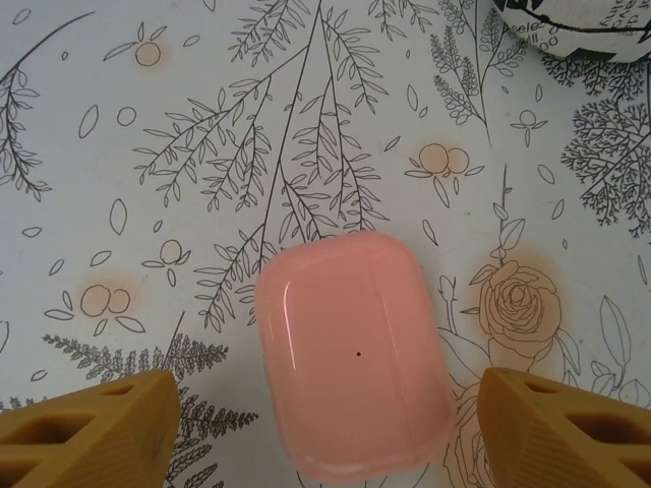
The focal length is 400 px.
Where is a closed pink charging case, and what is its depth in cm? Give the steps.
Pixel: (355, 369)
Opposite edges: (267, 378), (438, 337)
Apparent span = √((438 - 267)² + (378 - 337)²) = 176 px
Actual span ≈ 4.4 cm
Depth = focal length · actual span / apparent span = 400 · 4.4 / 176 = 10.0 cm
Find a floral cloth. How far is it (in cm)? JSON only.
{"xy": [133, 234], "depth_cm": 11.6}
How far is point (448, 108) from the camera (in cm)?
13.3
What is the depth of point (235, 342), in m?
0.112
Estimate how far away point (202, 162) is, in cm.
12.2
